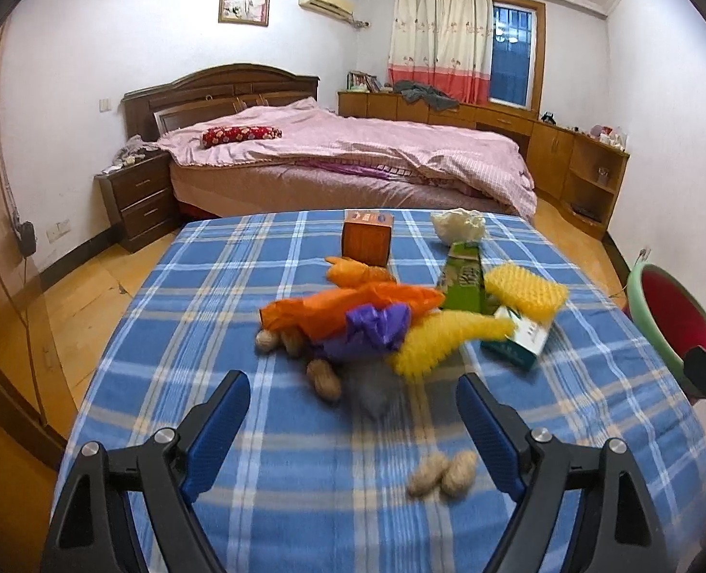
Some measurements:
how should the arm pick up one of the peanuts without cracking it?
pinch lightly, low grip force
depth from camera for the blue plaid table at [309, 481]
Give it in cm. Roughly is fine.
14 cm.
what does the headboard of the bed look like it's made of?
dark brown wood
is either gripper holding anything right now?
no, both look empty
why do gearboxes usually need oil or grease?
It cuts friction and wear between the gear teeth and helps carry heat away.
